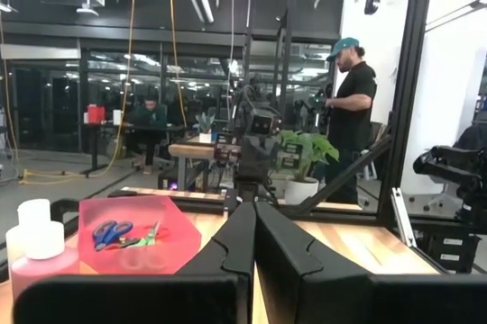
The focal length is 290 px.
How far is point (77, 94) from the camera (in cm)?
446.8
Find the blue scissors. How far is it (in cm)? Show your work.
Location: (106, 234)
Edges: (93, 240), (128, 222)
Apparent size = √((128 - 93)² + (240 - 222)²) = 39 px
Physical size ≈ 7.7 cm
Distance = focal length × physical size / apparent size = 290 × 7.7 / 39 = 57.3 cm
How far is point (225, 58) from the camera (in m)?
4.430
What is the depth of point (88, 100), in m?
4.492
